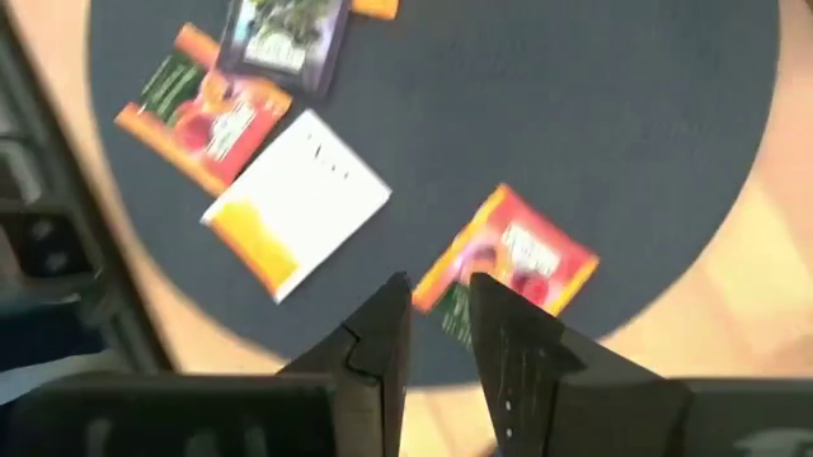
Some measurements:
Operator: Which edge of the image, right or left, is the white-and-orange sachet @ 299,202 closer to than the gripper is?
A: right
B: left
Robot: B
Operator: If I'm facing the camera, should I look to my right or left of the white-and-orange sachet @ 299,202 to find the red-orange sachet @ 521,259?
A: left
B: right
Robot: A
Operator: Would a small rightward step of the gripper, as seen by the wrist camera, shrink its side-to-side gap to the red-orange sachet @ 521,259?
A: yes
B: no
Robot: A
